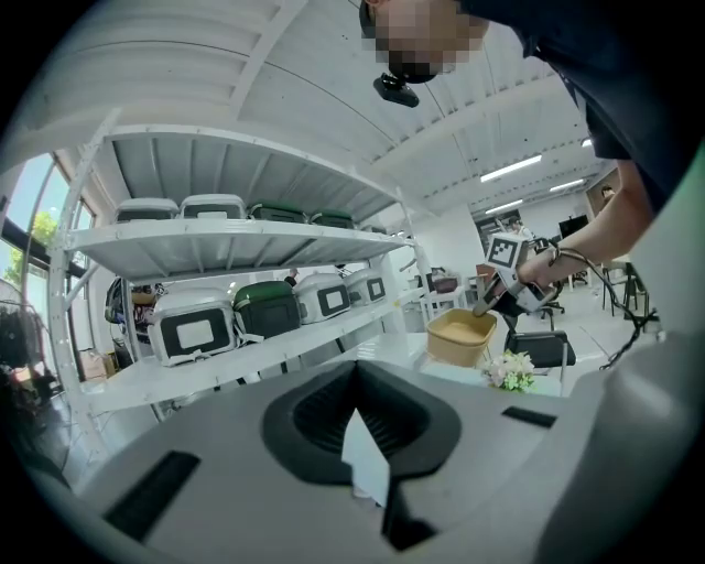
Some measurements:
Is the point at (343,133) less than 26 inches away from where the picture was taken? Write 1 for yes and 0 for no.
0
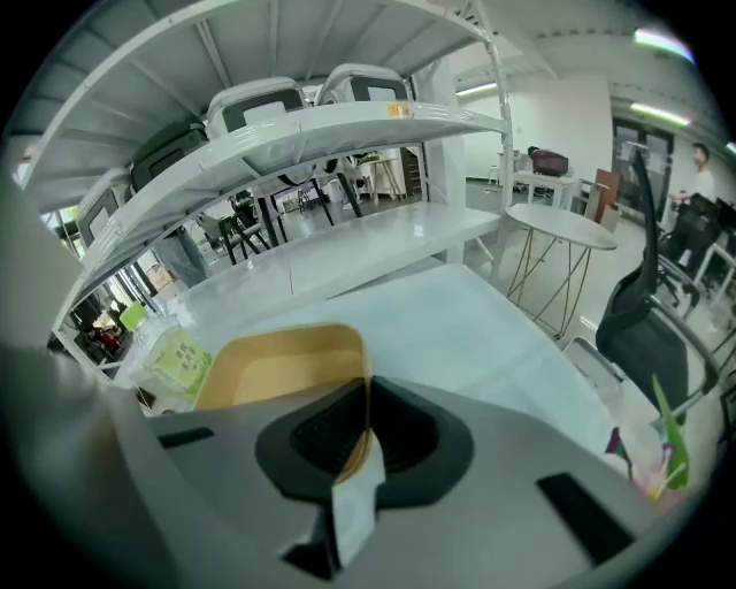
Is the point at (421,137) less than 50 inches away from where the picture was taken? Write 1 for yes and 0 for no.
1
